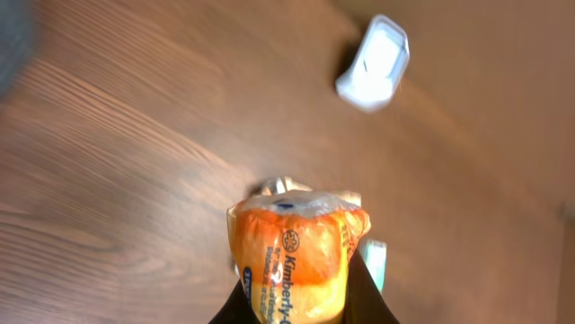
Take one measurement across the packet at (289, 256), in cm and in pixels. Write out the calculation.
True size ≈ 2.8 cm
Endpoints: (234, 256), (350, 256)
Size in the image = 350 − 234 = 116 px
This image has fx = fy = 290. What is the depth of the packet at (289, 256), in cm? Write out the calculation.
Depth = focal length × true size ÷ size in the image = 290 × 2.8 ÷ 116 = 7.0 cm
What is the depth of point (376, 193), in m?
0.569
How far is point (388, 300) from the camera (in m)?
0.557
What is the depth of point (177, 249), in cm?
39.2
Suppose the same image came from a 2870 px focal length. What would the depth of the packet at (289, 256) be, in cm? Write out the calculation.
Depth = focal length × true size ÷ size in the image = 2870 × 2.8 ÷ 116 = 69.3 cm
